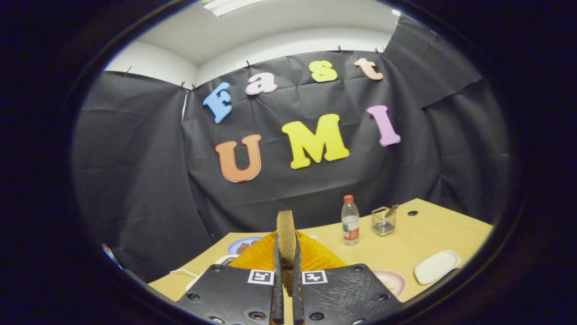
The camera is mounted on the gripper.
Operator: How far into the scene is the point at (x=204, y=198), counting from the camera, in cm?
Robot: It's roughly 83.9 centimetres from the lens.
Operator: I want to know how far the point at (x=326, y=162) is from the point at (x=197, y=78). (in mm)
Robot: About 1523 millimetres apart.
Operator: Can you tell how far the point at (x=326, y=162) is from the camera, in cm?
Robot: The point at (x=326, y=162) sits about 83.7 centimetres away.
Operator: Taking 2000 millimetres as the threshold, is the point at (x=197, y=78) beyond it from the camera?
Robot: Nope
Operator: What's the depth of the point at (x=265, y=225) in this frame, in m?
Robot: I'd estimate 0.823 metres.
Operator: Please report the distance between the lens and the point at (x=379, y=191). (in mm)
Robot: 783 millimetres from the camera.
